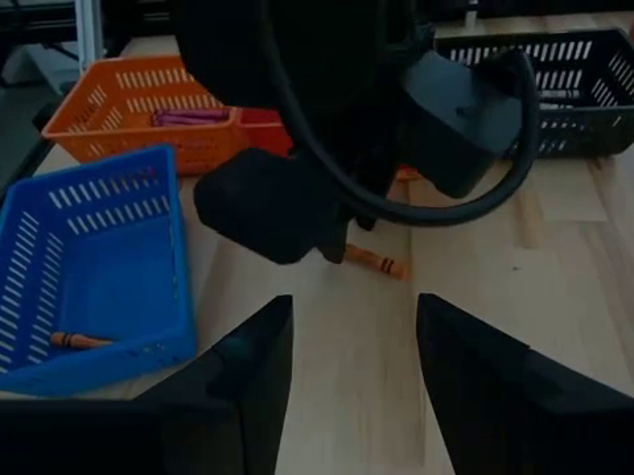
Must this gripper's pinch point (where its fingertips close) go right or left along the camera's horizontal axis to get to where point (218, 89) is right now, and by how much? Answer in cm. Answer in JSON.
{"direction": "left", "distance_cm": 3.9}

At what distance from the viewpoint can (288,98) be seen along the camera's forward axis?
120 millimetres

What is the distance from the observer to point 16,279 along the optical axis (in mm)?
259

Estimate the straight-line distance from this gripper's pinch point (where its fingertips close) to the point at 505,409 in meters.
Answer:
0.05

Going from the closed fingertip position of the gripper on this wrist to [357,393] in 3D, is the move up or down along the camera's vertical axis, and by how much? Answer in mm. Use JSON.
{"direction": "down", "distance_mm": 67}

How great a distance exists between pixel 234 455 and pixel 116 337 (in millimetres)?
243

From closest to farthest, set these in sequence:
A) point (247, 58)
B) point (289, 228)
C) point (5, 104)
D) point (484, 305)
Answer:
point (247, 58)
point (289, 228)
point (484, 305)
point (5, 104)

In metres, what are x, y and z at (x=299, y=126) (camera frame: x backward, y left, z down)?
(-0.123, 0.005, -0.032)

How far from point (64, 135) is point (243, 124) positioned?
141 mm

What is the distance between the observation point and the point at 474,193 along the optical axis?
320 mm

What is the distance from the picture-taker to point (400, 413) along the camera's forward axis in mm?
226

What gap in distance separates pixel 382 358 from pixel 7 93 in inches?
95.62

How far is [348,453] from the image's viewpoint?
21.6cm

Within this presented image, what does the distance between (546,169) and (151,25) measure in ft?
1.58

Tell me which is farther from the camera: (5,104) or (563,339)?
(5,104)

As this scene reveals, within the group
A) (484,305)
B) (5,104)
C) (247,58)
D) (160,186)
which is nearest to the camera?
(247,58)

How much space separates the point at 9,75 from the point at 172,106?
212.4cm

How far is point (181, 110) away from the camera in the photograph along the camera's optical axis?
1.349 ft

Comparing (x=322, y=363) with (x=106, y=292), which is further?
(x=106, y=292)

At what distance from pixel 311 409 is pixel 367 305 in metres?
0.07

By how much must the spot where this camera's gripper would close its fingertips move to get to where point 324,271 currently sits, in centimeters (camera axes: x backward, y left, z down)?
(-17.9, 0.5, 0.4)

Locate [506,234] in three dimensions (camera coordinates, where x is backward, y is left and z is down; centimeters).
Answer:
(-29.4, -13.0, -0.2)

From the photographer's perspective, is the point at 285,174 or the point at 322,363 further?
the point at 322,363

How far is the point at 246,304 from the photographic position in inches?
10.94

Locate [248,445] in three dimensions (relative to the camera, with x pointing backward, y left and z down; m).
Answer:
(-0.065, 0.010, 0.032)

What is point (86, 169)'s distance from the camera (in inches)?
11.68

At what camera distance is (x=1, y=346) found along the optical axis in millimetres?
229
